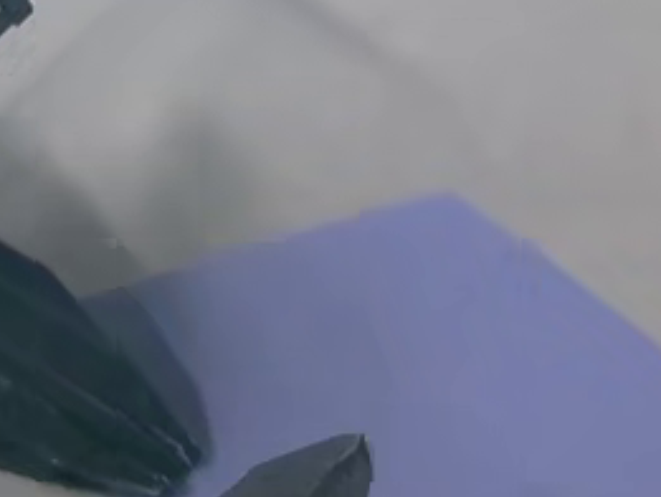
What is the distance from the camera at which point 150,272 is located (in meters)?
0.211

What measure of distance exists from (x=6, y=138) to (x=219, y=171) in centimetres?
7.1

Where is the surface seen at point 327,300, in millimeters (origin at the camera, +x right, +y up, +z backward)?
(0, -9, -180)

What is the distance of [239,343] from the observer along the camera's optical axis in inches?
7.29

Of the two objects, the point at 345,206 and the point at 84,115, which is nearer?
the point at 345,206

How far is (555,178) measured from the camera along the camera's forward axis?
17.5 cm

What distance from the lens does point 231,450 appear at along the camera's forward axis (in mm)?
172

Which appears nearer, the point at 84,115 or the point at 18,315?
the point at 18,315

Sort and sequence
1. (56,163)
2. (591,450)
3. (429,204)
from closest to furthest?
(591,450) → (429,204) → (56,163)

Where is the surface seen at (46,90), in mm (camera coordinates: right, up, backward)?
(-69, 39, -272)

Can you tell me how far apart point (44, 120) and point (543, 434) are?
170mm

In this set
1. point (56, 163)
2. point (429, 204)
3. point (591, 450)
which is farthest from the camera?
point (56, 163)

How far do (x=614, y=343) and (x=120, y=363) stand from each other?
0.081 meters

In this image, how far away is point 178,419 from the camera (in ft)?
0.593

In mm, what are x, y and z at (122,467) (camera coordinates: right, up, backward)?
(-33, -36, -166)

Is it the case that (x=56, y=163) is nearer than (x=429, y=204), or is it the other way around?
(x=429, y=204)

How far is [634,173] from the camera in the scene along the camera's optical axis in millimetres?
167

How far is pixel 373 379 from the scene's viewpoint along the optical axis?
6.45 inches

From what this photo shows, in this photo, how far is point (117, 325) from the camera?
20.4 centimetres

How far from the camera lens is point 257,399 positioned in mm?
175

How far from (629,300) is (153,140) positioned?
0.129m

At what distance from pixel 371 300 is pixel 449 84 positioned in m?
0.054
